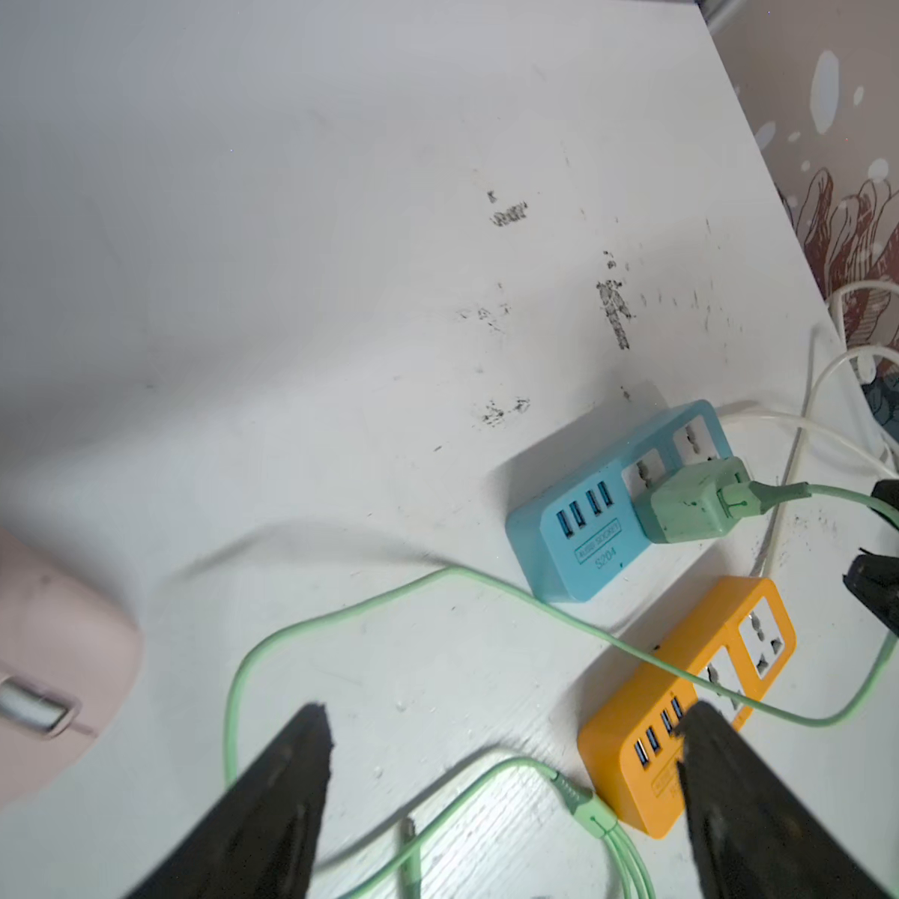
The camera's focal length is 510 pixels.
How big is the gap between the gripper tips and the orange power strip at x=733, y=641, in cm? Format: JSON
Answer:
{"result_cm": 24.7}
